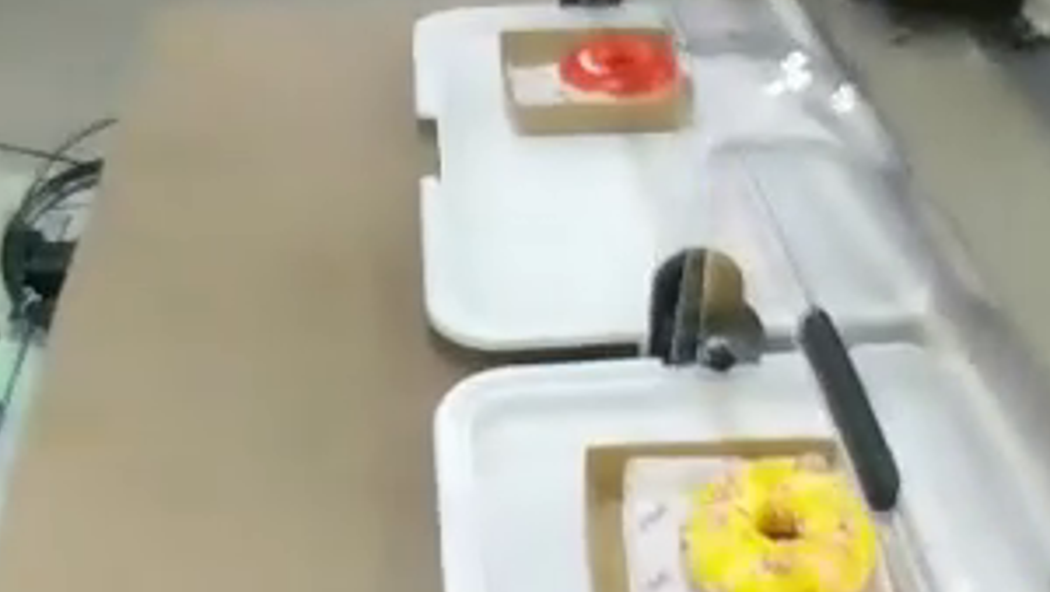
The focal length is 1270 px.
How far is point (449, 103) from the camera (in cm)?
95.7
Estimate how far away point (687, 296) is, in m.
0.674
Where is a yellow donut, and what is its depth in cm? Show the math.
Location: (778, 537)
Edges: (684, 542), (876, 542)
Span in the image = 876 − 684 = 192 px
True span ≈ 9.2 cm
Distance = focal length × true span ÷ span in the image = 1270 × 9.2 ÷ 192 = 60.9 cm
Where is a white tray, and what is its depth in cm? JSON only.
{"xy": [547, 229], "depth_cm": 82.6}
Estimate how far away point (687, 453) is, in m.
0.637
